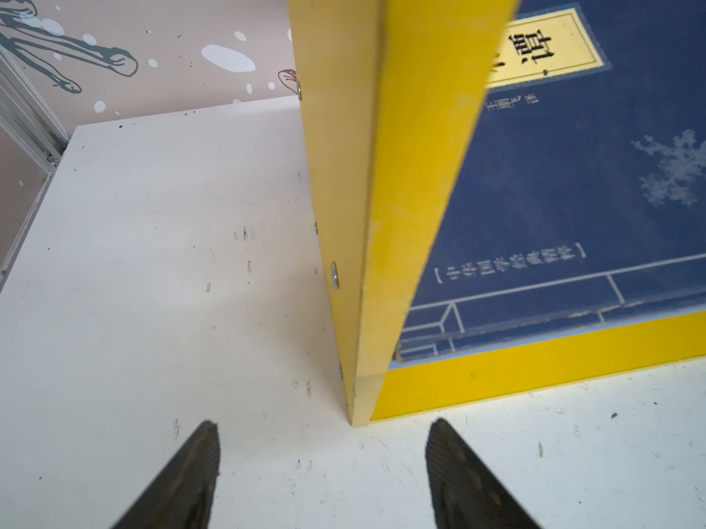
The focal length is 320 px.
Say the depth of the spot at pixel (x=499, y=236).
118mm
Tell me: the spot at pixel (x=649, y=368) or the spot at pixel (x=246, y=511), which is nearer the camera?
the spot at pixel (x=246, y=511)
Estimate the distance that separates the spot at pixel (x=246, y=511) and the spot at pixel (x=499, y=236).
216mm
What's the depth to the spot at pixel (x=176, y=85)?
403mm
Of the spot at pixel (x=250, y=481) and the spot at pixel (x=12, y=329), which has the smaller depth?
the spot at pixel (x=250, y=481)
